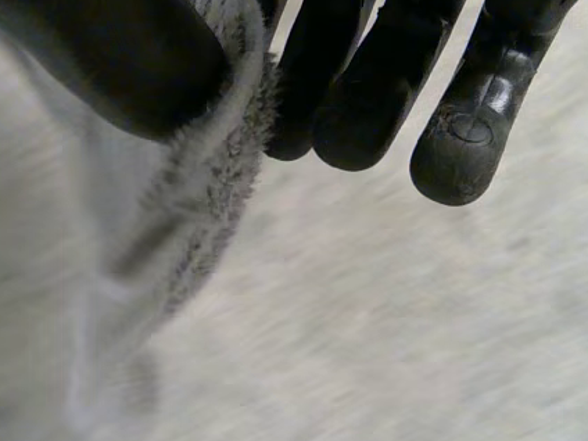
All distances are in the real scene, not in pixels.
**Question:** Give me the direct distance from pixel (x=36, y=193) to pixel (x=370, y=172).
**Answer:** 355 millimetres

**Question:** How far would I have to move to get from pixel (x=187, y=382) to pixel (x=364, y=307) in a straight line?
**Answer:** 191 millimetres

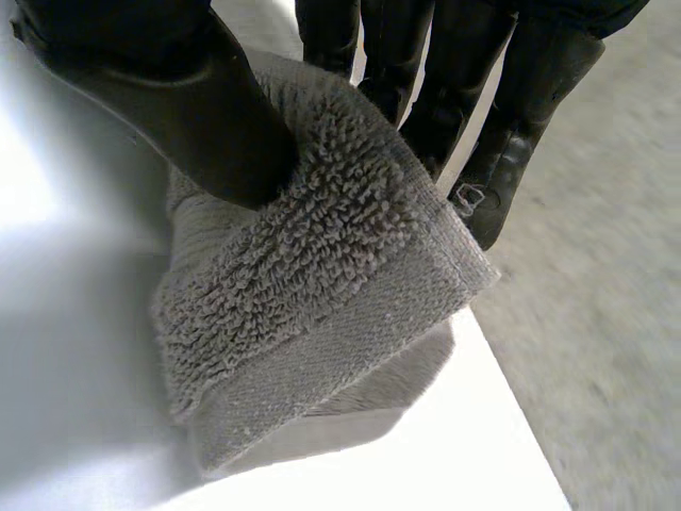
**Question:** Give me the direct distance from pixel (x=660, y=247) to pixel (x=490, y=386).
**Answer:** 298 millimetres

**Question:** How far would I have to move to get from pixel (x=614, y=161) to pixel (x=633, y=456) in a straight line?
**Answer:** 408 millimetres

